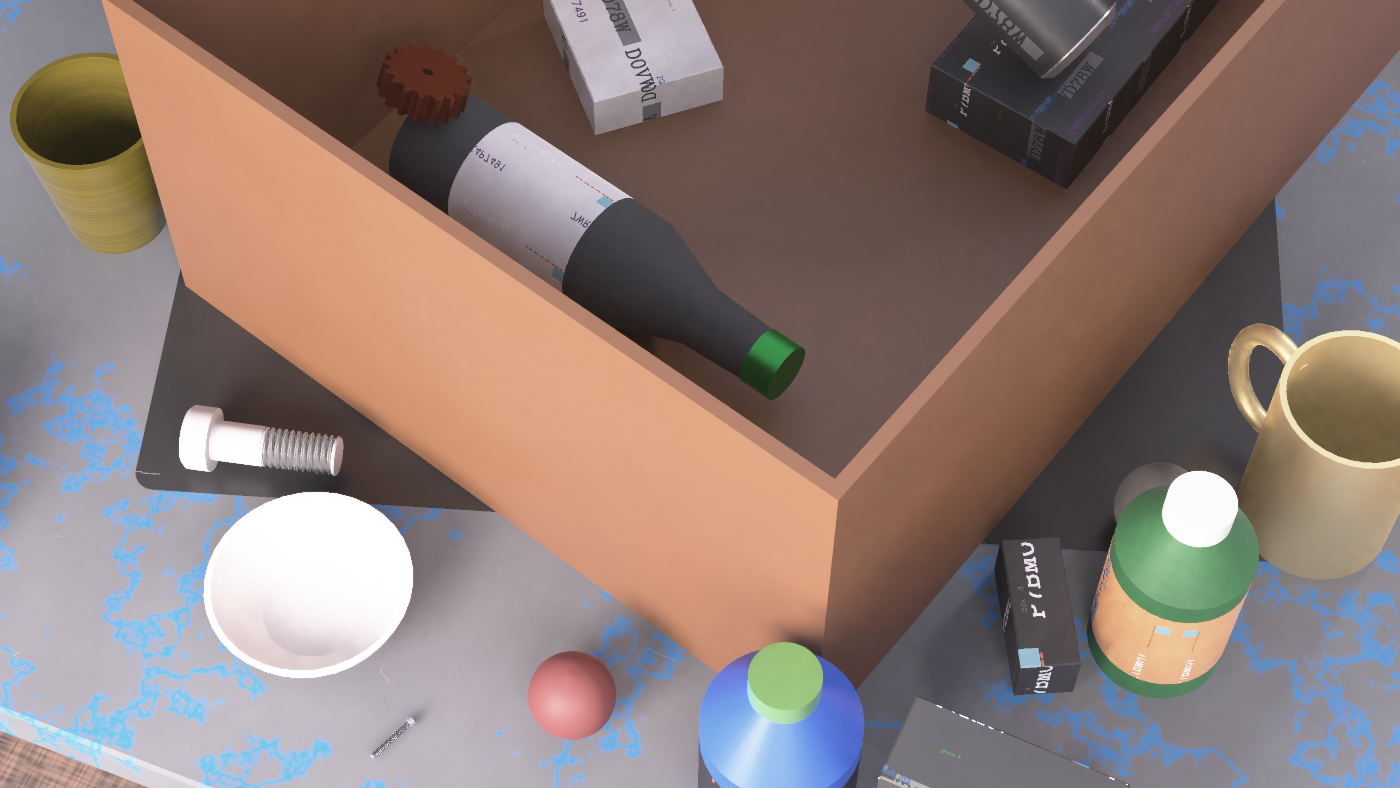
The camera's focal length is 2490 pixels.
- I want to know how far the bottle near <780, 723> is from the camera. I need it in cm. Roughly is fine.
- 100 centimeters
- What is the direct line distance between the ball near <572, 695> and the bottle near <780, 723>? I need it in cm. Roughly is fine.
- 14 centimeters
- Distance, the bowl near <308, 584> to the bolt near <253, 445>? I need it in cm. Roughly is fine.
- 7 centimeters
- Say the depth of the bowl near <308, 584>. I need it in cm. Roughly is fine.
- 117 centimeters
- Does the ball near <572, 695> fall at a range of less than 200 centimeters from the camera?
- yes
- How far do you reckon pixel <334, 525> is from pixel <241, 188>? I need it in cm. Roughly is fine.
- 17 centimeters
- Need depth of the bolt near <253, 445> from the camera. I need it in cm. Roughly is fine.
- 119 centimeters
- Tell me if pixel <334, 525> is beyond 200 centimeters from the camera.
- no
